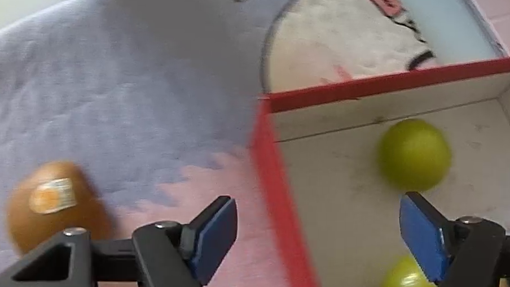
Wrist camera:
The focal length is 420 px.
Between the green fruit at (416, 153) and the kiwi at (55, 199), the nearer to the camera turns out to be the kiwi.
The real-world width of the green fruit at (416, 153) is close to 4.9 centimeters.
